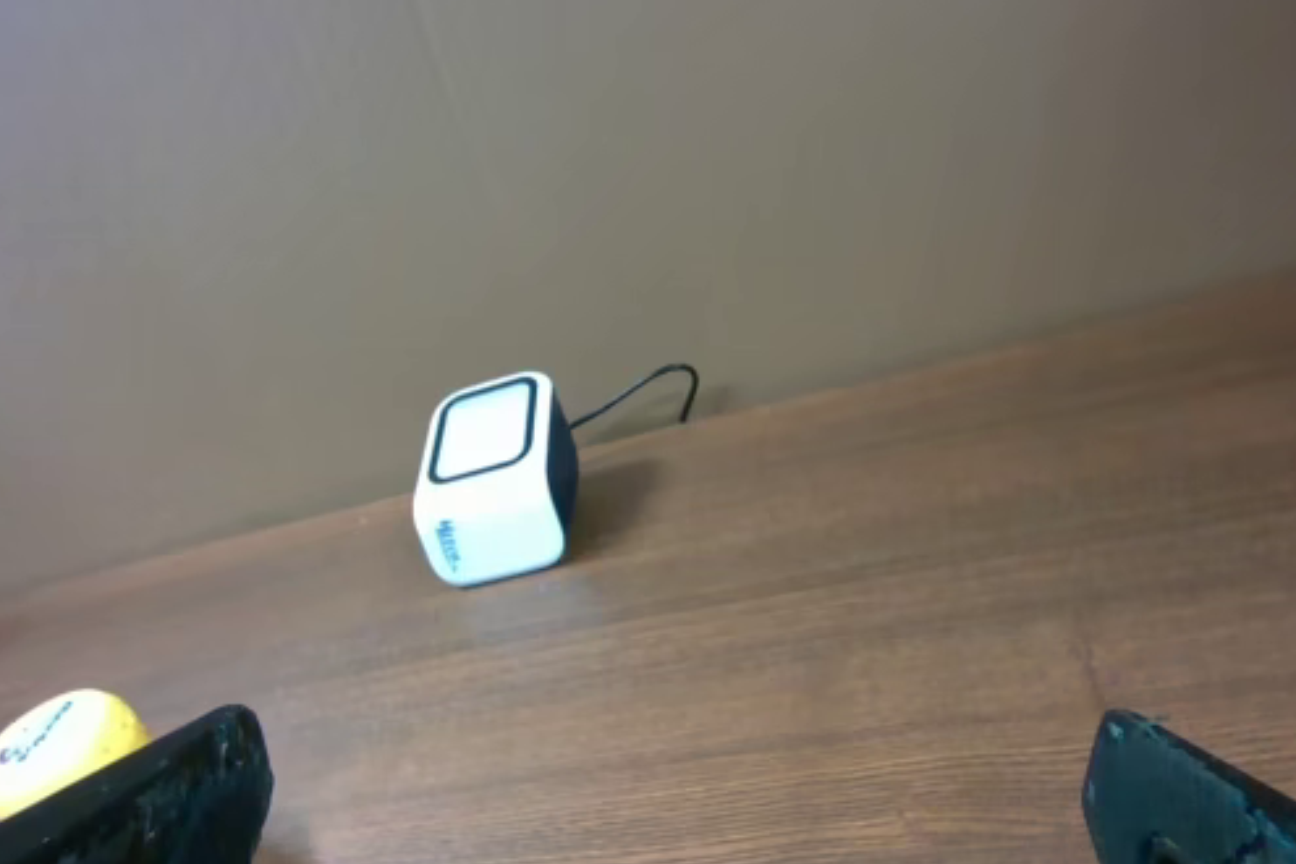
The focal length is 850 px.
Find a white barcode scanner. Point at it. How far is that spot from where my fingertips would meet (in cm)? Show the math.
Where the fingertips would meet: pixel (676, 749), depth ~ 9.5 cm
White barcode scanner: pixel (504, 469), depth ~ 51.0 cm
Ahead = object depth - fingertip depth = 51.0 - 9.5 = 41.5 cm
Right of the fingertips ~ -10.4 cm
Down from the fingertips ~ -1.5 cm
Total distance = sqrt(ahead**2 + right**2 + down**2) = sqrt(41.5**2 + (-10.4)**2 + (-1.5)**2) = 42.8 cm
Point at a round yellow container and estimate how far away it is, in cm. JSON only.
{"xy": [77, 731], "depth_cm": 33.7}
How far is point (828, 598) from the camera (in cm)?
40.9
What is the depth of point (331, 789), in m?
0.40
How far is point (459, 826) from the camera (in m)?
0.35
